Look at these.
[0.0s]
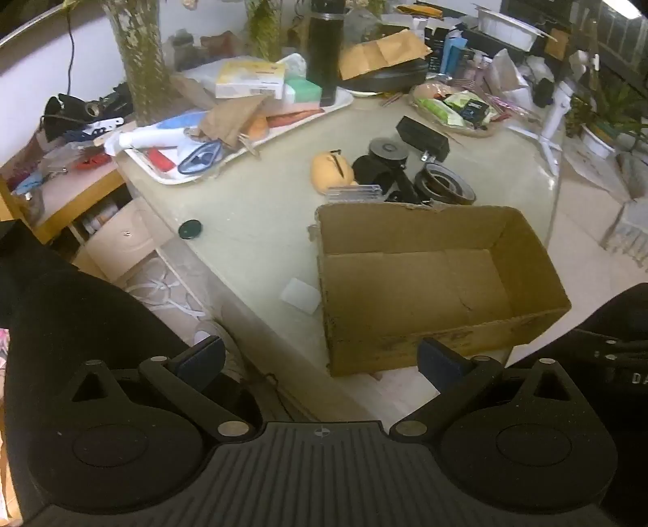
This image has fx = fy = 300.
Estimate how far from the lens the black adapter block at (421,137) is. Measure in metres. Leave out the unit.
0.426
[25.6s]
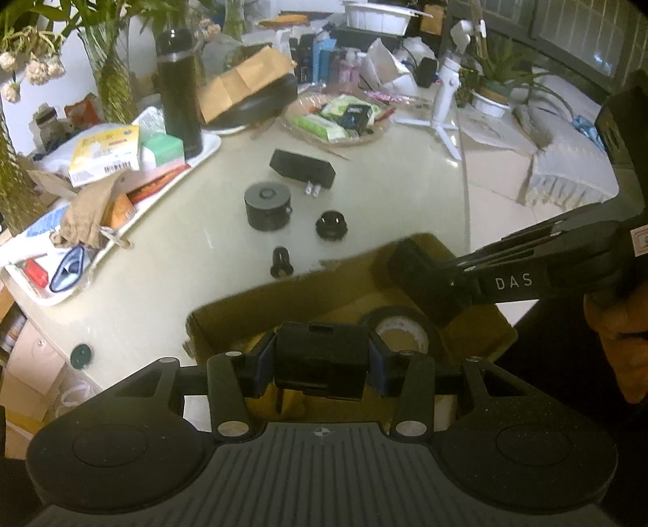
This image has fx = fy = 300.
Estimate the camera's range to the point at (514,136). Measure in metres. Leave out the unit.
1.205
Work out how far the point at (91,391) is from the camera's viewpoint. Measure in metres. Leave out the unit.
0.223
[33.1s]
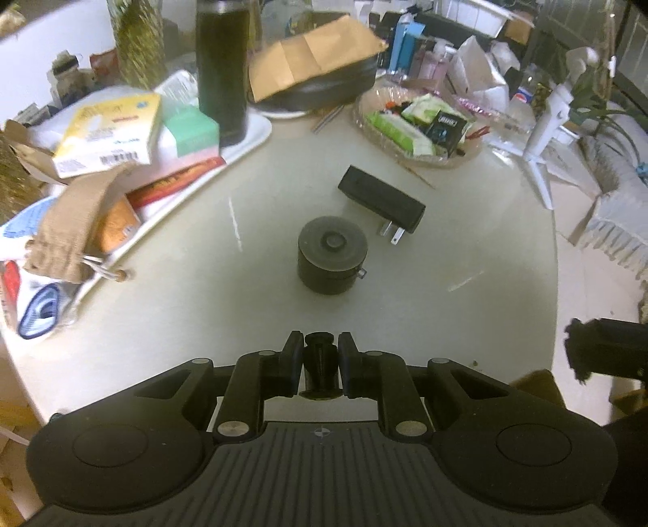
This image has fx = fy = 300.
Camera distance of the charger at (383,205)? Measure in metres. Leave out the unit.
0.282
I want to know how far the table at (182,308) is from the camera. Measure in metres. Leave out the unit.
0.244
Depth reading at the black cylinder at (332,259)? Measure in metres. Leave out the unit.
0.242
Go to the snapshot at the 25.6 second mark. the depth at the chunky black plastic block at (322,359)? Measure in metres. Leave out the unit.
0.124
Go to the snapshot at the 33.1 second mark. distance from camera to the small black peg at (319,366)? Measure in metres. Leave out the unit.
0.136
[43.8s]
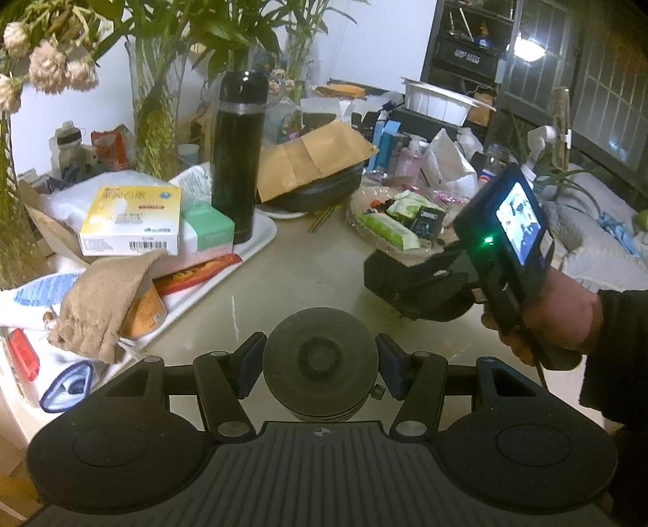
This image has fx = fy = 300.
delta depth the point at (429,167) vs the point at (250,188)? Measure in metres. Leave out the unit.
0.324
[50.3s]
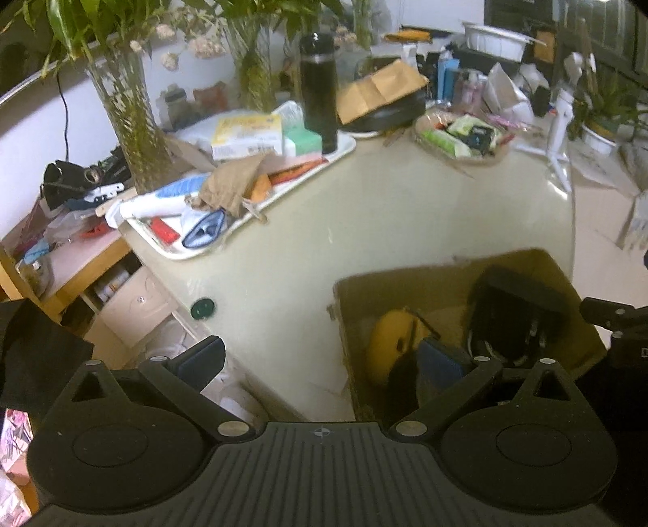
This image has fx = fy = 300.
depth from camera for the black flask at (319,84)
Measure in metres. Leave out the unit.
0.462
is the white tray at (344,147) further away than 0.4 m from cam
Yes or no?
yes
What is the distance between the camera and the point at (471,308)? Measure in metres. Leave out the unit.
0.305
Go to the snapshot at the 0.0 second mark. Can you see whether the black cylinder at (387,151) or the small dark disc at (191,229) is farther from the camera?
black cylinder
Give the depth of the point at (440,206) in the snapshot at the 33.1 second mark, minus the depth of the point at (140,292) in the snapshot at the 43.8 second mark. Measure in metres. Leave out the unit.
0.120
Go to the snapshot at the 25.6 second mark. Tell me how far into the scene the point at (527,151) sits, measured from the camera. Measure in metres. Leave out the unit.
1.113
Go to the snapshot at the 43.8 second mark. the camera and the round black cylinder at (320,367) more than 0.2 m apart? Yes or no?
no
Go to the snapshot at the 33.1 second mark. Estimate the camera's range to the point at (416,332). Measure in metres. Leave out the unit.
0.259
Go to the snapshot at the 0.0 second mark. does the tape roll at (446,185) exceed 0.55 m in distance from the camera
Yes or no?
no
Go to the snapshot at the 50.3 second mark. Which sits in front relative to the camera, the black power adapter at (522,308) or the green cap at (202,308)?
black power adapter
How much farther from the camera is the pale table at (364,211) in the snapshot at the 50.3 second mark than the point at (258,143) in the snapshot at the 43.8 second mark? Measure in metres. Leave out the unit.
0.073
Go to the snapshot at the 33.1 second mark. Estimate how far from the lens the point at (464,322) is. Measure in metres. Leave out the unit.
0.270
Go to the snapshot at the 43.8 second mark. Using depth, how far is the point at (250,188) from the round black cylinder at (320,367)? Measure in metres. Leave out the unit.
0.327
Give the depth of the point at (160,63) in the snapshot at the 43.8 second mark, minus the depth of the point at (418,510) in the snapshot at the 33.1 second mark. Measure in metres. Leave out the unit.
0.255
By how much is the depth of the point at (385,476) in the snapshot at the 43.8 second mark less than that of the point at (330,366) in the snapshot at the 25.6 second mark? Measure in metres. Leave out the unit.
0.077
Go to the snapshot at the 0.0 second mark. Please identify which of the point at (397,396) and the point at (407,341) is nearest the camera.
point at (407,341)
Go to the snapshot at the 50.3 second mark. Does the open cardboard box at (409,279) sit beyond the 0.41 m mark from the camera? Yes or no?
no
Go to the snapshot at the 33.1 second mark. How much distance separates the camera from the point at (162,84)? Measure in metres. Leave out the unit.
0.327
